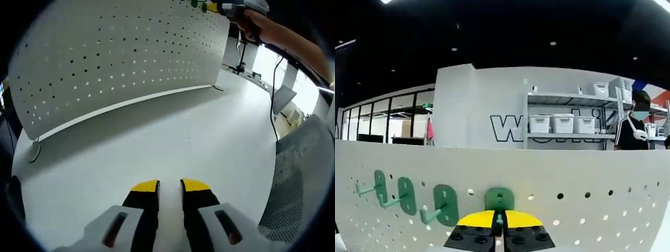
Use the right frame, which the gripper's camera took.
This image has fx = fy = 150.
> What distance is the spot at (430,199) from the camera at, in metres? Digits only.
0.127
> What distance is the green hook @ (499,198) from the camera at, in metres? Digits only.
0.116
> What distance is the spot at (564,159) from the camera at, in metres? Digits only.
0.116
> What distance is the spot at (392,180) from the camera at, in metres? Digits only.
0.136
> What distance is the spot at (470,223) from the camera at, in metres? Digits only.
0.081
> What distance is the spot at (410,203) from the camera at, in metres? Digits only.
0.130
> How far does the camera sit from the spot at (412,155), in metres? Digits only.
0.135
> Report the depth value at the spot at (410,93). (Unit: metres) Digits only.
3.389
